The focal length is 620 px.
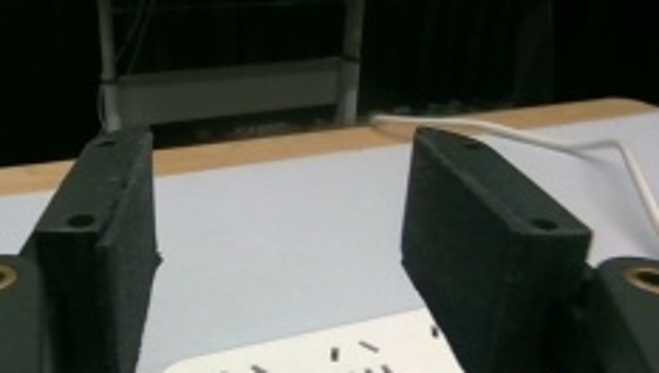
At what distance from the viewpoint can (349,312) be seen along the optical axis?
30.2cm

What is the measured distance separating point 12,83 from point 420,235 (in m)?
2.04

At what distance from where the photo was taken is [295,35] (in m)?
2.26

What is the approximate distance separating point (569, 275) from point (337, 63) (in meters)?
2.04

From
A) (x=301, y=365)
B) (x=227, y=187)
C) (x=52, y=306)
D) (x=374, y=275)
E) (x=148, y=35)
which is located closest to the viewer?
(x=52, y=306)

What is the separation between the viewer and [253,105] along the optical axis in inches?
79.96

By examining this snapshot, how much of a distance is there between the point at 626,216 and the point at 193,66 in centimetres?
192.6

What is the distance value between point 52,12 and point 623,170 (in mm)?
1754

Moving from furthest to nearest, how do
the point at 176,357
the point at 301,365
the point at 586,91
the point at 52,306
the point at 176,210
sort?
1. the point at 586,91
2. the point at 176,210
3. the point at 176,357
4. the point at 301,365
5. the point at 52,306

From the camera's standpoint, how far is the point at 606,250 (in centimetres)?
38.0

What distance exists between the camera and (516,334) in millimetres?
87

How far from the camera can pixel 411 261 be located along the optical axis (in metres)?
0.12

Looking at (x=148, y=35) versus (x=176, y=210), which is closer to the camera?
(x=176, y=210)

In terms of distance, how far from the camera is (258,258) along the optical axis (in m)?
0.34

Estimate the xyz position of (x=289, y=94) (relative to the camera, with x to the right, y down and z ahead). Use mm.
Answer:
(-138, -306, 2068)

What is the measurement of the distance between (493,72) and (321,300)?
8.357 ft

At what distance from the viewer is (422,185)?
111mm

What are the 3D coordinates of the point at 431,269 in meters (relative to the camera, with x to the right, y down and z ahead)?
(0.017, 0.014, 0.107)

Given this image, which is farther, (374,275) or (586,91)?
(586,91)

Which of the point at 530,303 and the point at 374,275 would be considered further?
the point at 374,275

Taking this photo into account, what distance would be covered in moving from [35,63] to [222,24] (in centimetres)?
65.3

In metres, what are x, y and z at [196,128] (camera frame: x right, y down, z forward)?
(-0.444, -0.192, 2.008)

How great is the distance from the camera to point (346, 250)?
0.36 meters
